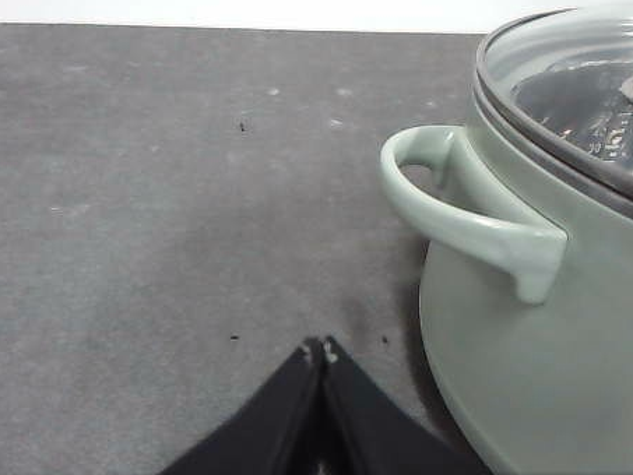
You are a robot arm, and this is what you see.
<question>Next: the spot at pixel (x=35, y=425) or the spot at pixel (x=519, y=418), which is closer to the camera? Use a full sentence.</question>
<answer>The nearer to the camera, of the spot at pixel (x=35, y=425) and the spot at pixel (x=519, y=418), is the spot at pixel (x=519, y=418).</answer>
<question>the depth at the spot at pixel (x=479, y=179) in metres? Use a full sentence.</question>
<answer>The image puts the spot at pixel (x=479, y=179) at a depth of 0.205 m.</answer>
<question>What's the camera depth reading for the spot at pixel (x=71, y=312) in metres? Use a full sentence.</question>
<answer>The spot at pixel (x=71, y=312) is at a depth of 0.324 m.</answer>
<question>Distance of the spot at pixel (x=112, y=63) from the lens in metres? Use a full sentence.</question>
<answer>From where the picture was taken, the spot at pixel (x=112, y=63) is about 0.627 m away.</answer>
